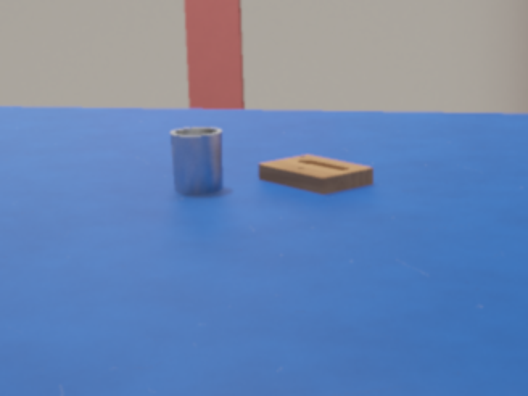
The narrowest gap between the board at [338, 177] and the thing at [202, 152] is 0.04m.
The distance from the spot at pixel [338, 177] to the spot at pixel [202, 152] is 0.11m.
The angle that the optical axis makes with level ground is 13 degrees.
